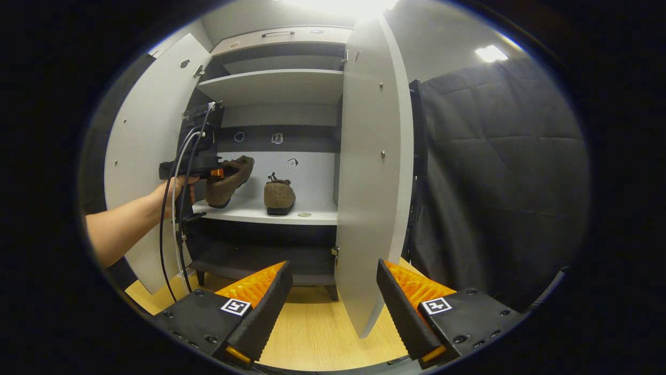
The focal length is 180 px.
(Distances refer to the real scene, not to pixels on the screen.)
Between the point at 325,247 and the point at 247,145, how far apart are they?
0.549 metres

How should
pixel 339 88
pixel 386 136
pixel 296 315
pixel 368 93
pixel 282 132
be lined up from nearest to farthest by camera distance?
pixel 386 136
pixel 368 93
pixel 296 315
pixel 339 88
pixel 282 132

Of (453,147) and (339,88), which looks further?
(453,147)

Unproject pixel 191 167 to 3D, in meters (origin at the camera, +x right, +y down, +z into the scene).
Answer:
(-0.291, -0.049, 0.258)

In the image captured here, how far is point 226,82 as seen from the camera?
1.167ft

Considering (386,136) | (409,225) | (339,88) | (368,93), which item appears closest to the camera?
(386,136)

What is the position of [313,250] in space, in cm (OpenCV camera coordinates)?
(-7.0, 25.5, 56.8)

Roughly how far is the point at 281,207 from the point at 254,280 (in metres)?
0.333

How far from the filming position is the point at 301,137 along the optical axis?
63.8 cm

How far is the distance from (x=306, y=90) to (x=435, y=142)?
2.680ft

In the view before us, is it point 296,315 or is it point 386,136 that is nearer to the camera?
point 386,136

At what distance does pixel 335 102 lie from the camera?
59.8 cm

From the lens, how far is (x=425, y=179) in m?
0.986

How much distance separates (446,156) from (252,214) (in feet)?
3.235

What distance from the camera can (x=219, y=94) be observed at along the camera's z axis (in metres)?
0.423

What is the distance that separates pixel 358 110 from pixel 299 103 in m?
0.464

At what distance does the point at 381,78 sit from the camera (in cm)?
16.9

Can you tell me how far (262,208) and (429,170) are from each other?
0.965m

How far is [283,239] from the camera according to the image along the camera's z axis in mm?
645

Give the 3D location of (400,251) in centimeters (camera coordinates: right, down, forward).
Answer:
(6.9, 7.3, 15.3)

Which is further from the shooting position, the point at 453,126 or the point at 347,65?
the point at 453,126

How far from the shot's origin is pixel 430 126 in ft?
2.943

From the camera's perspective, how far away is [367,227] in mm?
218
